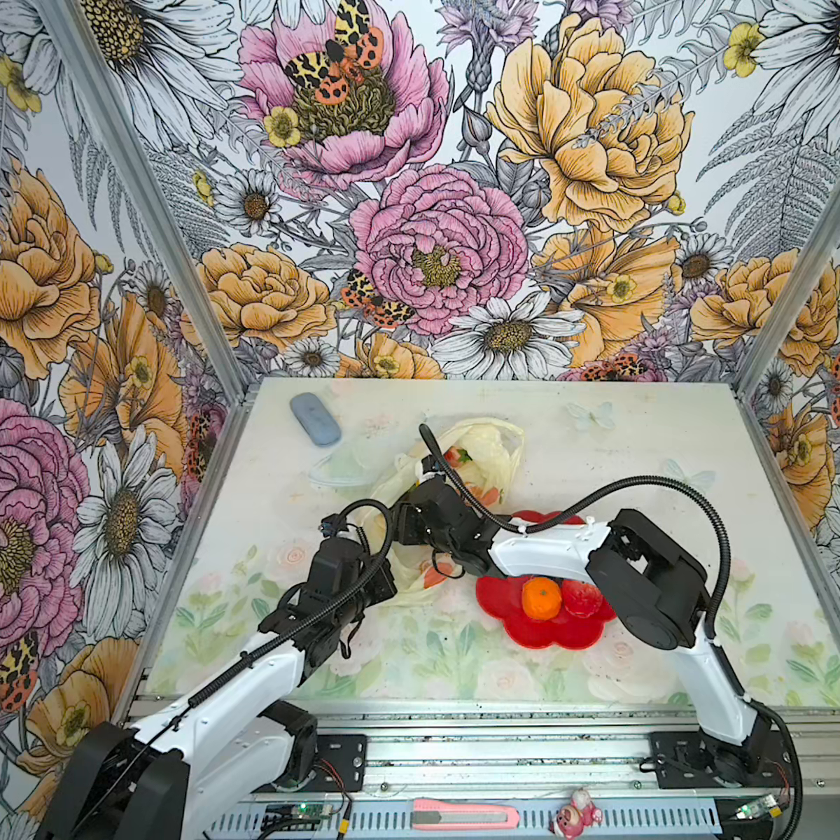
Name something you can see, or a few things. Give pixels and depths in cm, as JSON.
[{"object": "fake orange", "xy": [542, 598], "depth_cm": 86.6}, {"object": "pink utility knife", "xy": [428, 816], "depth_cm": 70.6}, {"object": "blue-grey eraser block", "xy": [308, 409], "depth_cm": 115.6}, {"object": "aluminium frame rail", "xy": [411, 745], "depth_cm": 78.9}, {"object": "green circuit board", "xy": [279, 818], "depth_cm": 73.8}, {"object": "small pink figurine", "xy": [571, 820], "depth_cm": 69.0}]
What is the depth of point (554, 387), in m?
1.251
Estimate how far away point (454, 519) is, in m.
0.754
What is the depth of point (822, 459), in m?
1.015
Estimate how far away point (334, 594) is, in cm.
67.1
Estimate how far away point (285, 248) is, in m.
1.009
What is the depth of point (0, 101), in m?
0.641
